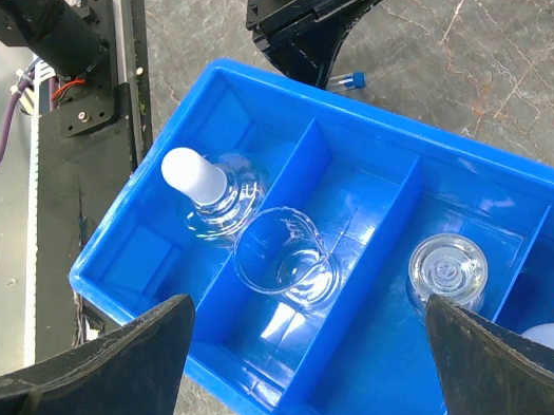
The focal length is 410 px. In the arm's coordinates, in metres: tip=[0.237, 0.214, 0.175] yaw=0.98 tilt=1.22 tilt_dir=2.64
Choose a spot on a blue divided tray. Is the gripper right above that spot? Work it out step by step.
Blue divided tray: pixel (338, 382)
Where the gripper would land: (365, 354)
Gap right in the picture ≈ -0.021 m
Gap up in the picture ≈ -0.019 m
Picture right, in the arm's axes = (cos(yaw), sin(yaw)) = (cos(0.98), sin(0.98)) = (0.557, 0.830)
Picture up, in the arm's axes = (-sin(yaw), cos(yaw)) = (-0.830, 0.557)
Move = gap right × picture right + gap up × picture up = -0.021 × (0.557, 0.830) + (-0.019) × (-0.830, 0.557) = (0.004, -0.028) m
New position = tip + move = (0.237, 0.214) + (0.004, -0.028) = (0.241, 0.186) m
Length of the move = √(0.004² + (-0.028)²) = 0.028 m
Lined up (within 0.02 m)? 0.028 ≥ 0.02, so no
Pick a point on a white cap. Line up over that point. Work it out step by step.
White cap: pixel (190, 173)
Where the gripper would land: (365, 354)
Gap right in the picture ≈ -0.094 m
Gap up in the picture ≈ 0.104 m
Picture right, in the arm's axes = (cos(yaw), sin(yaw)) = (cos(0.98), sin(0.98)) = (0.557, 0.830)
Picture up, in the arm's axes = (-sin(yaw), cos(yaw)) = (-0.830, 0.557)
Move = gap right × picture right + gap up × picture up = -0.094 × (0.557, 0.830) + 0.104 × (-0.830, 0.557) = (-0.139, -0.020) m
New position = tip + move = (0.237, 0.214) + (-0.139, -0.020) = (0.098, 0.194) m
Length of the move = √((-0.139)² + (-0.020)²) = 0.140 m
Lined up already (within 0.02 m)? 0.140 ≥ 0.02, so no
